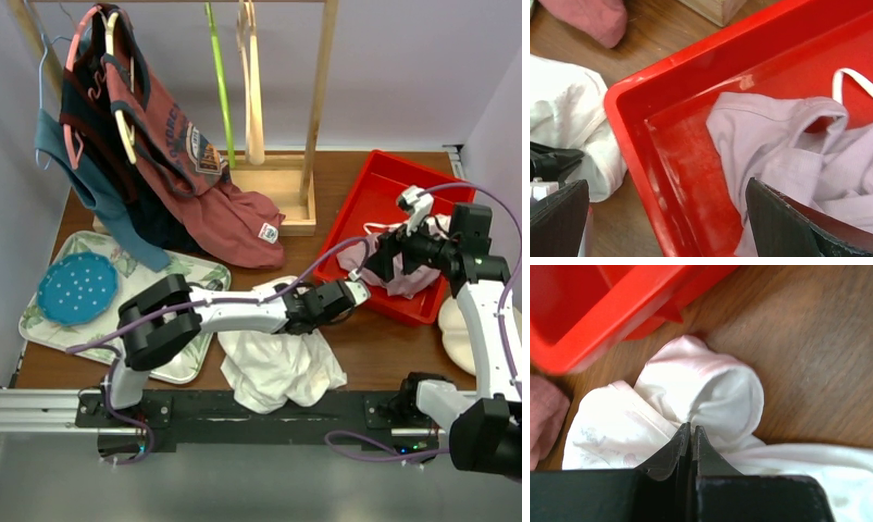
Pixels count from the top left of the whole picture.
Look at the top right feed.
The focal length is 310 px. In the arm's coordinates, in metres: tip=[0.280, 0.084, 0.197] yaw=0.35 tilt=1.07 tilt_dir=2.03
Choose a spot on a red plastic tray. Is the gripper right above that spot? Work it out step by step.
Red plastic tray: at (647, 106)
Spot straight below the gripper: (700, 197)
Error right in the image ≈ -0.052 m
Error up in the image ≈ 0.094 m
Image right, in the arm's axes = (cos(yaw), sin(yaw)) = (cos(0.35), sin(0.35)) = (0.939, 0.343)
Image up, in the arm's axes = (-sin(yaw), cos(yaw)) = (-0.343, 0.939)
Move = error right * image right + error up * image up = -0.052 * (0.939, 0.343) + 0.094 * (-0.343, 0.939) = (-0.081, 0.070) m
New position = tip + move = (0.280, 0.084) + (-0.081, 0.070) = (0.199, 0.154) m
Distance to move = sqrt((-0.081)^2 + 0.070^2) = 0.107 m
Lined up (within 0.02 m)? 0.107 >= 0.02, so no
